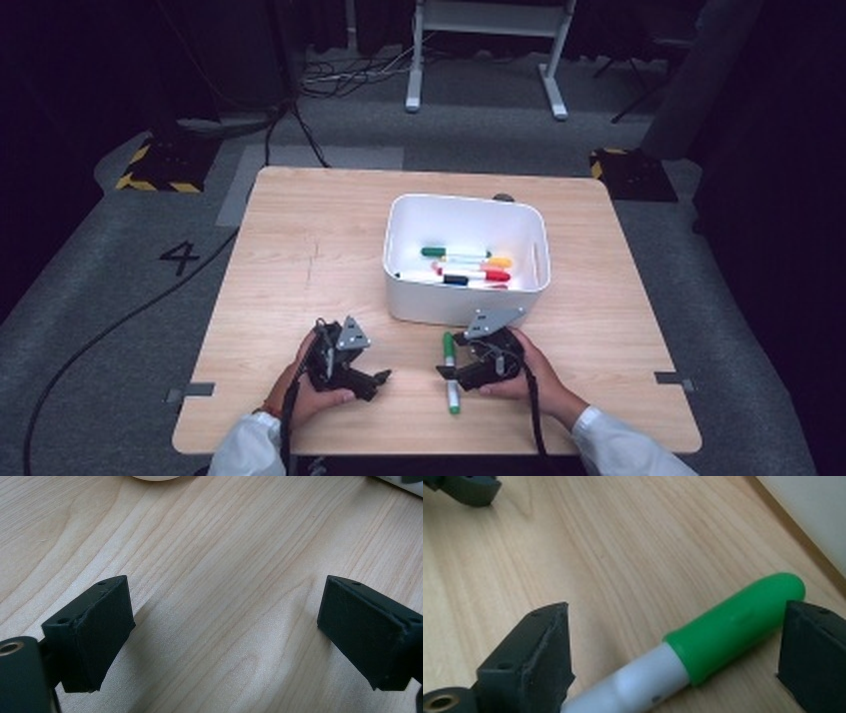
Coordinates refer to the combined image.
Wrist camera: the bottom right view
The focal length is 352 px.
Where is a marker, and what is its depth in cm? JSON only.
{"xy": [726, 628], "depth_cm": 10.2}
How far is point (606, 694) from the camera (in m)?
0.097
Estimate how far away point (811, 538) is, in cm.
12.2
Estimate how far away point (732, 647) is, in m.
0.103
